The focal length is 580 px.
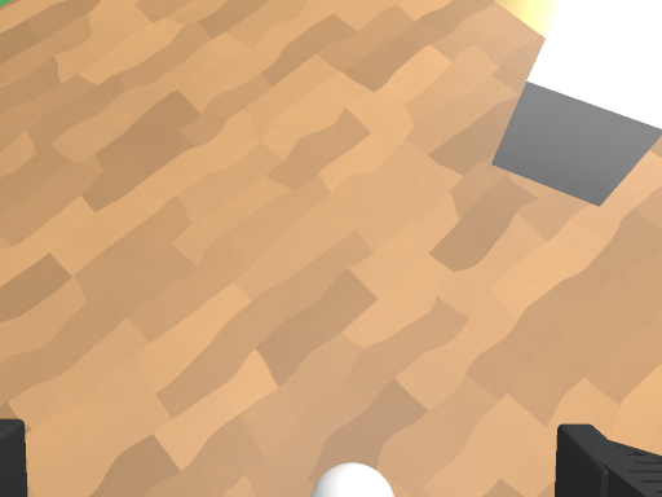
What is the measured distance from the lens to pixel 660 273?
0.172m

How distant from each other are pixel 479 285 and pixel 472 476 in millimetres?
54

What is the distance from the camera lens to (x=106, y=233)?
0.183 m

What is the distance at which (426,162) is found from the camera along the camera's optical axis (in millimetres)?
190

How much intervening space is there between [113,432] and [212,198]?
7.6 cm

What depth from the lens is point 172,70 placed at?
208mm

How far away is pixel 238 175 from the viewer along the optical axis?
0.623 ft

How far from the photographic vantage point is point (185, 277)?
0.579ft

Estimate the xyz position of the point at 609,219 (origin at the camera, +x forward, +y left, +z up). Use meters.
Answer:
(0.180, -0.087, 0.009)

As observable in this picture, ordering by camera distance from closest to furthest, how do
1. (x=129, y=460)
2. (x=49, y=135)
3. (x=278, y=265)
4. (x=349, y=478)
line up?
(x=349, y=478) → (x=129, y=460) → (x=278, y=265) → (x=49, y=135)

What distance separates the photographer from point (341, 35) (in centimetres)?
21.2

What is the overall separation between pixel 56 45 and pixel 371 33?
0.384 ft

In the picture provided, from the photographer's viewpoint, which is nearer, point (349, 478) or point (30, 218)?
point (349, 478)

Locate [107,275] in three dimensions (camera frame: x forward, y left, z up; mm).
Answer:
(177, 69, -8)

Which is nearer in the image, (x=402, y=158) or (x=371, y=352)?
(x=371, y=352)

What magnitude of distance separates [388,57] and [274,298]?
0.321 feet

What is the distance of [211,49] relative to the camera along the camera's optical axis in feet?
0.692
